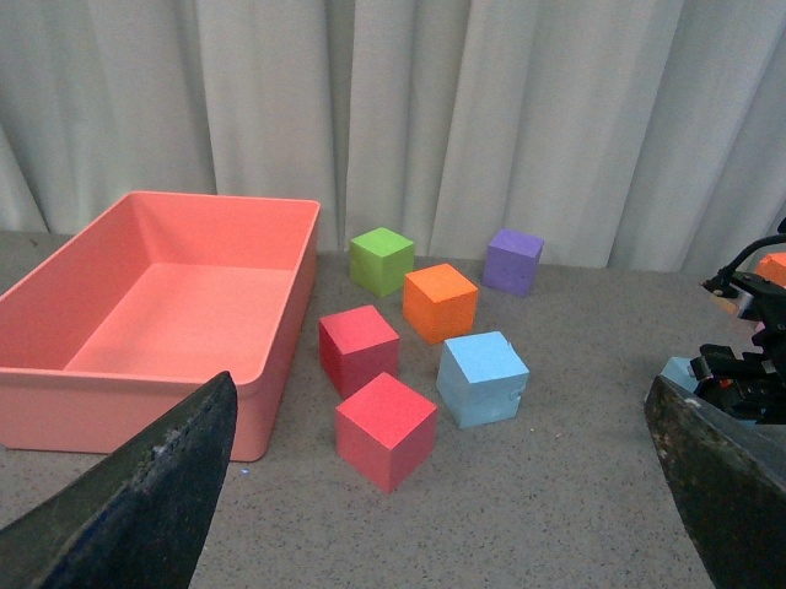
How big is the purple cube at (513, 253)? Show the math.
Real size ≈ 7.9 cm
Endpoints: (504, 290), (519, 233)
Size in pixels = √((519 − 504)² + (290 − 233)²) = 59 px
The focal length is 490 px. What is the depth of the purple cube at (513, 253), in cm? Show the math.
Depth = focal length × real size ÷ size in pixels = 490 × 7.9 ÷ 59 = 65.6 cm
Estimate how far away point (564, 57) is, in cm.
57.9
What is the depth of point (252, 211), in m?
0.628
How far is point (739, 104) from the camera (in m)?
0.584
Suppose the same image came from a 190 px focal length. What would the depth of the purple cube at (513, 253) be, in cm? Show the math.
Depth = focal length × real size ÷ size in pixels = 190 × 7.9 ÷ 59 = 25.4 cm
